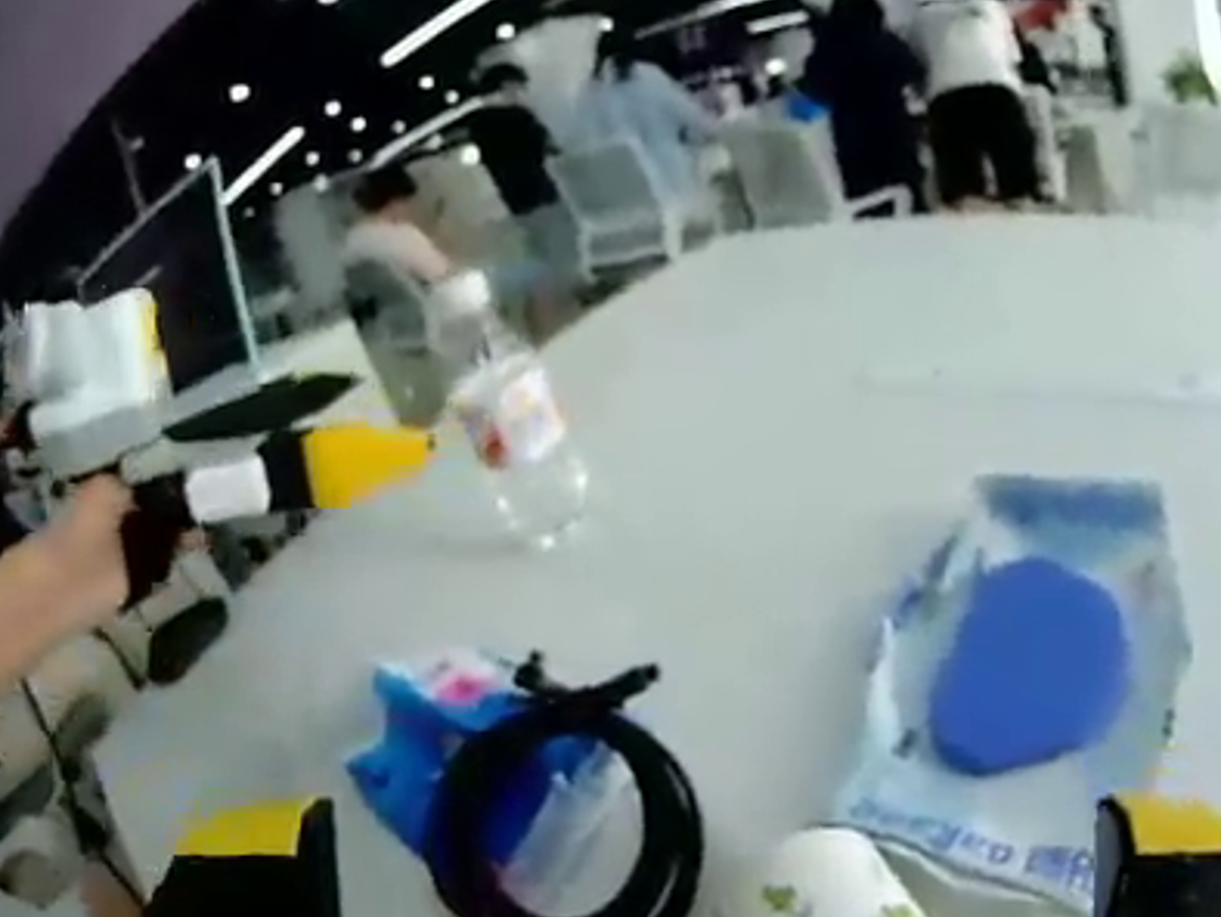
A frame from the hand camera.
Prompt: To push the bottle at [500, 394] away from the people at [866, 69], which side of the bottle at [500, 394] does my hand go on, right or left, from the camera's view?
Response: Right

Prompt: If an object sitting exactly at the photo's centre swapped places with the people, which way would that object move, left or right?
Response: Right

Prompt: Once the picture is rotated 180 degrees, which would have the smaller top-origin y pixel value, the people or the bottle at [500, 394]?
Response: The bottle

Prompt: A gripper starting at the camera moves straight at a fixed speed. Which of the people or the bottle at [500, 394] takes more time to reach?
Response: The people

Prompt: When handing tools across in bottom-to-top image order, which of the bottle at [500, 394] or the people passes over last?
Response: The people

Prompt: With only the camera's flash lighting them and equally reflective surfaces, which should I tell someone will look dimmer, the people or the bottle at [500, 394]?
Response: The people

